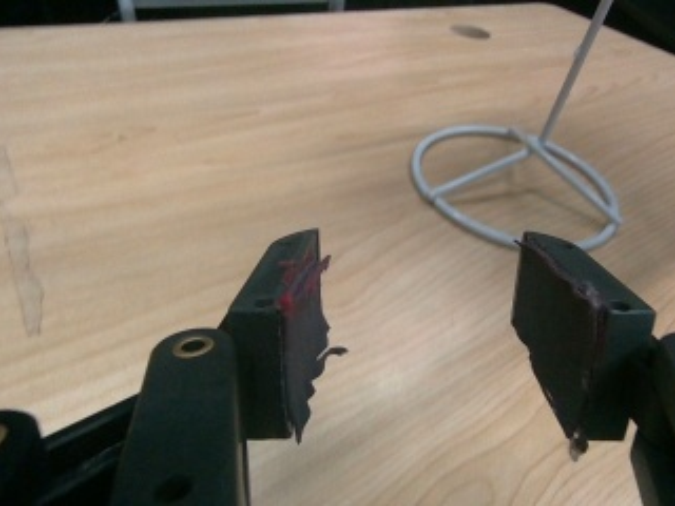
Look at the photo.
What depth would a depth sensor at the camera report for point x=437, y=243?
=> 24.7 cm
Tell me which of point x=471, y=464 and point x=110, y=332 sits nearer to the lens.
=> Point x=471, y=464
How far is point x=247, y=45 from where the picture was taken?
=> 42.7 cm
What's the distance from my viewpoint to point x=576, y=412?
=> 7.6 cm
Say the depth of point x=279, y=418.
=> 8.0 cm
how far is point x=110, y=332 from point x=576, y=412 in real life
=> 17.6 cm
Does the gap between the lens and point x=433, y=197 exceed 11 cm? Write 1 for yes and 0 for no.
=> 1
